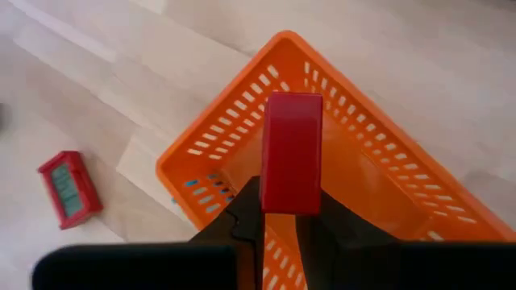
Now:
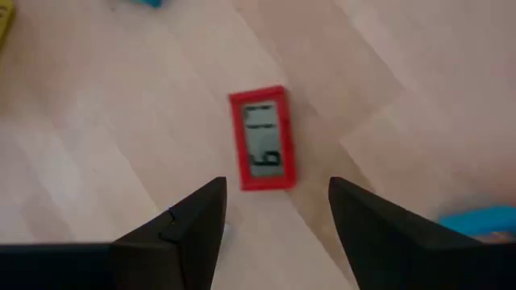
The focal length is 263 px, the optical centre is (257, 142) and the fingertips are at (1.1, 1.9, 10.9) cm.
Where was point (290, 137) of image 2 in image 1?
[88, 180]
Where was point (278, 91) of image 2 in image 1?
[63, 155]
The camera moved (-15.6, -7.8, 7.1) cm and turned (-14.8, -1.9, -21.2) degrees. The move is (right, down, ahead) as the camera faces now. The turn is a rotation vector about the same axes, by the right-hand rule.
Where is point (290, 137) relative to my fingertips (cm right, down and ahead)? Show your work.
In image 1: (88, 180)
Lens distortion: small
Corrected for the turn = (88, 180) rotated by (14.8, 1.9, 21.2) degrees = (106, 50)
Disparity in x = 106 − 290 = -184 px
Pixels from centre = 106 − 257 = -151 px
Depth = (focal length × move right − pixels from centre × move ahead) / disparity = (263 × (-15.6) − (-151) × 7.1) / (-184) = (-4102.8 − (-1072.1)) / (-184) = -3030.7 / (-184) = 16.5 cm
Right of the camera = (x − centre x) × depth / focal length = (290 − 257) × 16.5 / 263 = 2.1 cm
Down from the camera = (y − centre y) × depth / focal length = (137 − 142) × 16.5 / 263 = -0.3 cm
From the fingertips = (right, down, depth) − fingertips = (2.1, -0.3, 16.5) − (1.1, 1.9, 10.9) = (1.0, -2.2, 5.6) cm
Between the fingers? no
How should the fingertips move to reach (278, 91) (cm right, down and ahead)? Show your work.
In image 1: (63, 155)
Lens distortion: small
Corrected for the turn = (63, 155) rotated by (14.8, 1.9, 21.2) degrees = (87, 15)
Disparity in x = 87 − 278 = -191 px
Pixels from centre = 87 − 257 = -170 px
Depth = (focal length × move right − pixels from centre × move ahead) / disparity = (263 × (-15.6) − (-170) × 7.1) / (-191) = (-4102.8 − (-1207)) / (-191) = -2895.8 / (-191) = 15.2 cm
Right of the camera = (x − centre x) × depth / focal length = (278 − 257) × 15.2 / 263 = 1.2 cm
Down from the camera = (y − centre y) × depth / focal length = (91 − 142) × 15.2 / 263 = -2.9 cm
From the fingertips = (right, down, depth) − fingertips = (1.2, -2.9, 15.2) − (1.1, 1.9, 10.9) = (0.1, -4.8, 4.3) cm
Between the fingers? no
